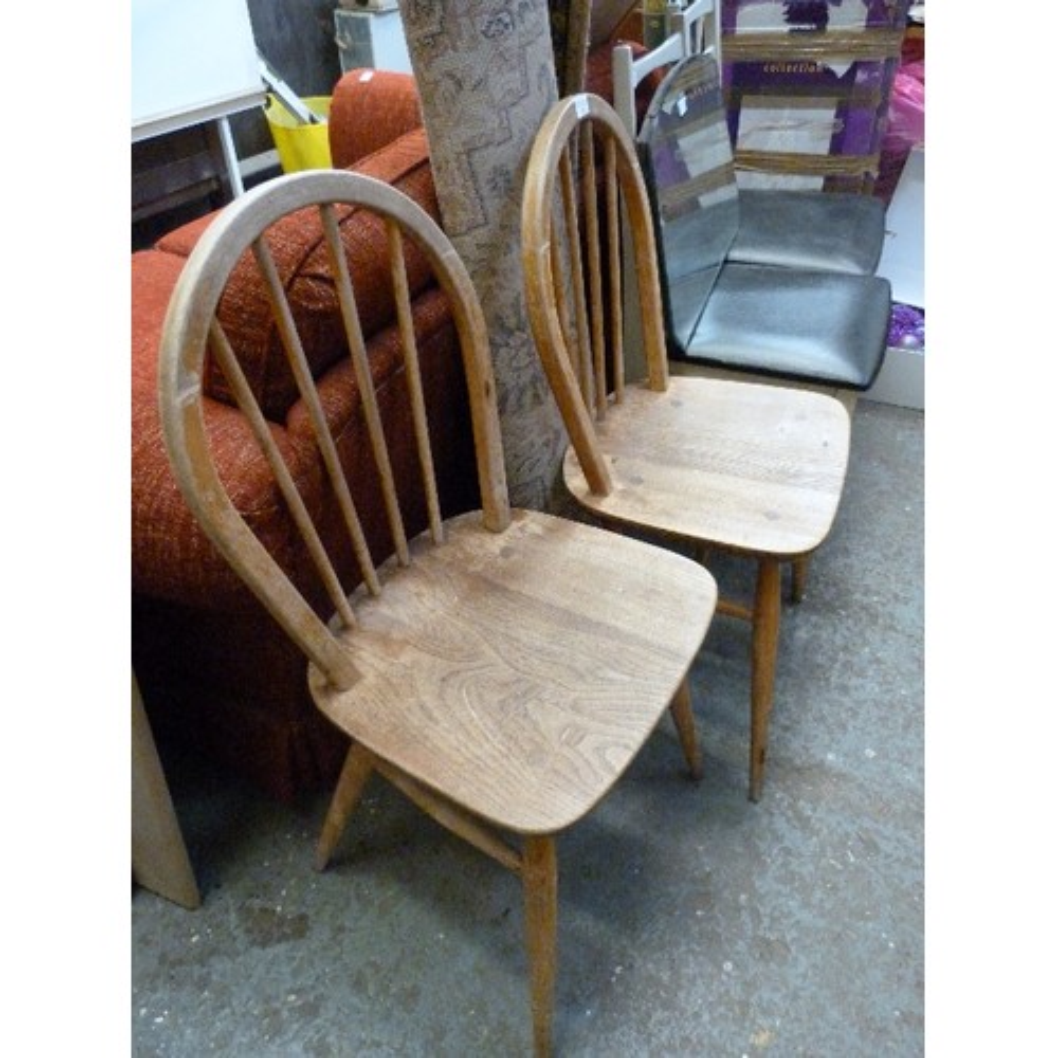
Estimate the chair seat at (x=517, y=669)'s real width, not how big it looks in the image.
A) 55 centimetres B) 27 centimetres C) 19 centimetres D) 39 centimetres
D
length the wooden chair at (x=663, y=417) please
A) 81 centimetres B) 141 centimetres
A
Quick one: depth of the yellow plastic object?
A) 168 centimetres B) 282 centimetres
B
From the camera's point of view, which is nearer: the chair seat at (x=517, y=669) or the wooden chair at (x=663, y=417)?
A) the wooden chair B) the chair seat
B
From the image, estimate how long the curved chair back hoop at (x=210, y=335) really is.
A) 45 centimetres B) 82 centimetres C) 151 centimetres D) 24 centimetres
A
